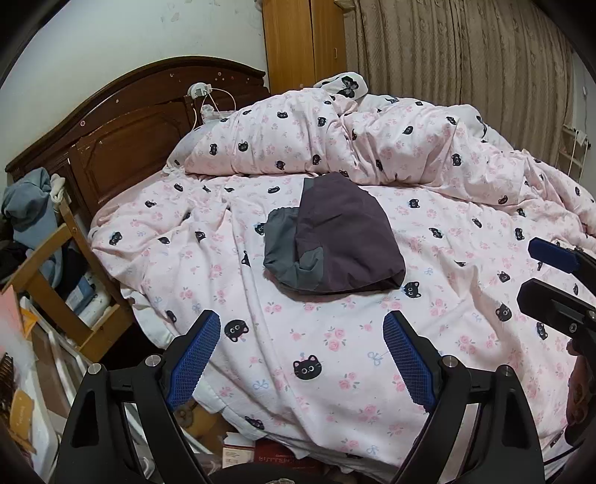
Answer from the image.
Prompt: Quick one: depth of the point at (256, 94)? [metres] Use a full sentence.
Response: The z-distance from the camera to the point at (256, 94) is 1.357 meters.

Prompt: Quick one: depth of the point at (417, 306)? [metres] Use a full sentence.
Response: The z-distance from the camera to the point at (417, 306) is 0.267 meters.

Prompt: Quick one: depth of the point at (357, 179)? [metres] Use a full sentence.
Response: The z-distance from the camera to the point at (357, 179) is 0.558 meters.

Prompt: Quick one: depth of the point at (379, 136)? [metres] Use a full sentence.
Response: The z-distance from the camera to the point at (379, 136) is 0.479 meters.

